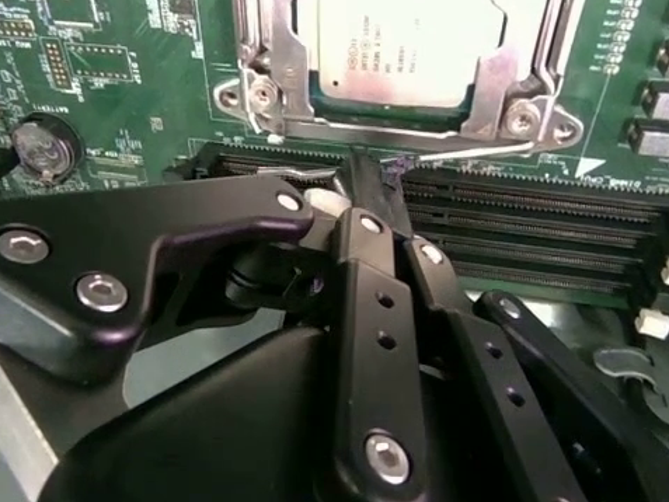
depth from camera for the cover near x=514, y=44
~12.9 centimeters
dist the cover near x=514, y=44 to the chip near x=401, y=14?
~2.7 centimeters
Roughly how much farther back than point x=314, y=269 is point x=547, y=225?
~5.1 centimeters
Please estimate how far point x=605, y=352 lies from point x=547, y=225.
~4.5 centimeters
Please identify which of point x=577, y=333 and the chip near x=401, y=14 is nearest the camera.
the chip near x=401, y=14
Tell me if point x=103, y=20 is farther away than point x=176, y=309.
yes
